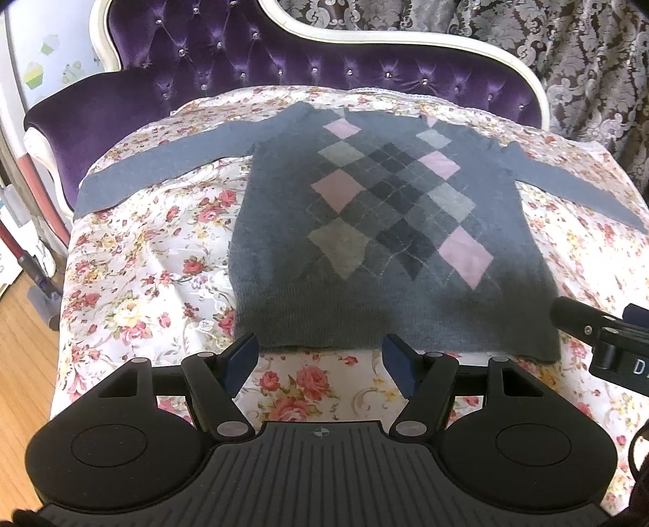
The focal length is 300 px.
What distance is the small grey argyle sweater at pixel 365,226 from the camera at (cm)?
28.5 cm
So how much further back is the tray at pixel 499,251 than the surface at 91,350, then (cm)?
not in the image
